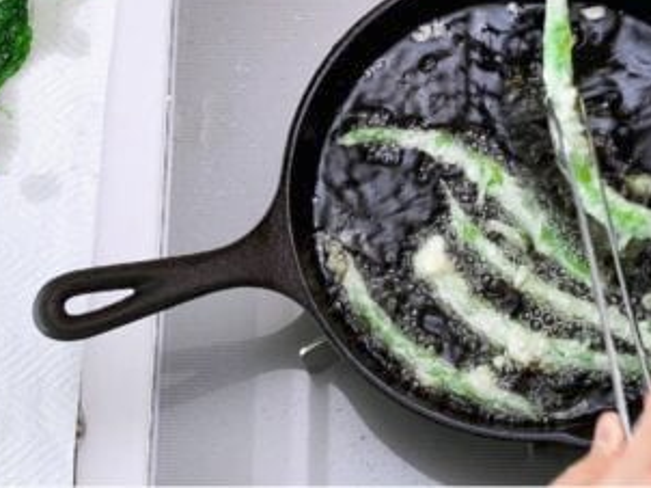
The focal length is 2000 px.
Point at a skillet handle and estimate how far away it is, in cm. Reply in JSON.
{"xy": [173, 281], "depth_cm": 84.8}
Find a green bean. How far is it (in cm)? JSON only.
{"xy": [580, 141], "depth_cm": 89.2}
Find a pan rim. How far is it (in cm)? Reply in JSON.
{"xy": [315, 273], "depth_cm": 88.7}
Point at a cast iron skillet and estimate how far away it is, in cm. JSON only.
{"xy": [313, 124], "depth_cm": 89.9}
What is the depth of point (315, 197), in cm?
90.5
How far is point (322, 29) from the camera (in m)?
0.969
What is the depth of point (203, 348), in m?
0.928
